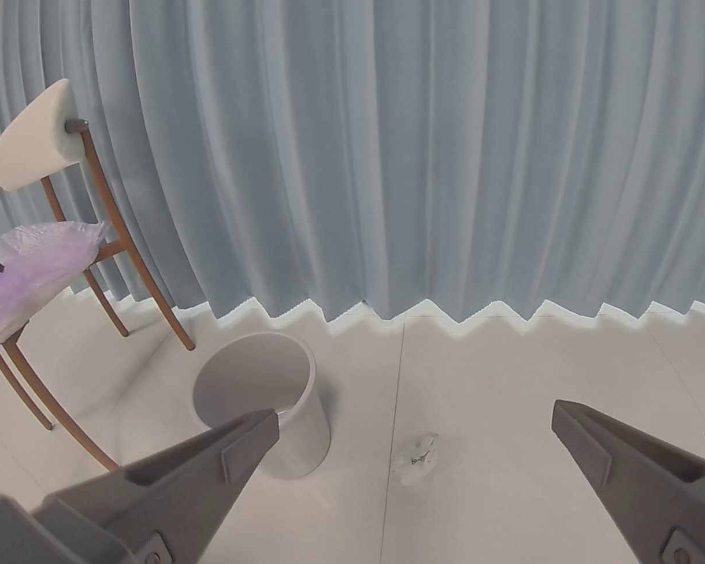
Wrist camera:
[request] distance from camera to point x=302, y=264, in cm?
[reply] 91.1 cm
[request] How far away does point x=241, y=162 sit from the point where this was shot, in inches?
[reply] 27.4 in
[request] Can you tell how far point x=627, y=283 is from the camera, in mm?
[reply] 615 mm
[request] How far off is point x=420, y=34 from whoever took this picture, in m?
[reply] 0.474 m
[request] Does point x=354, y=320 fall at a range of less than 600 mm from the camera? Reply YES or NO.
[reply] NO
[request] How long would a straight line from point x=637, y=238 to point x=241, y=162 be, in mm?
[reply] 1018 mm
